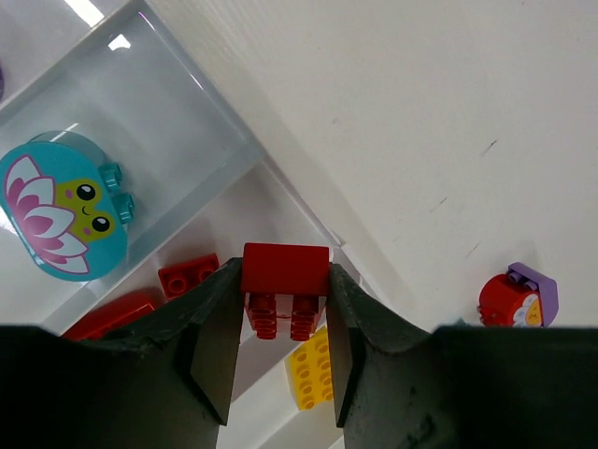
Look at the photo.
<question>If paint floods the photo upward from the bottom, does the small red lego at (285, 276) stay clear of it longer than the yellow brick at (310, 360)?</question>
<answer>yes</answer>
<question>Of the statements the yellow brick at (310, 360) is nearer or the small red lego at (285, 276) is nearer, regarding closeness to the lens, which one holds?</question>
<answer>the small red lego is nearer</answer>
